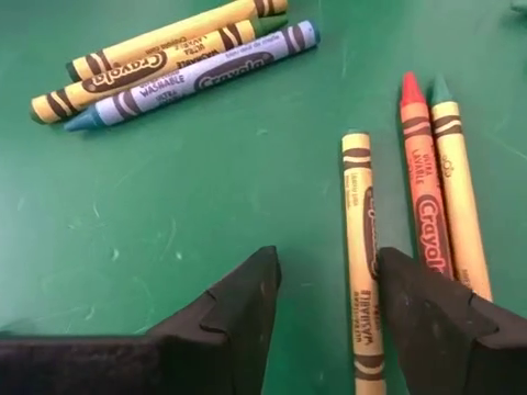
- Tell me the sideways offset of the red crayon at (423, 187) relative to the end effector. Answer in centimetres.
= 2.9 to the right
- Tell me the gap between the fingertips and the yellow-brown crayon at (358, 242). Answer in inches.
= 0.4
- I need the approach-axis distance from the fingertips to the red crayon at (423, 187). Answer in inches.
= 0.3
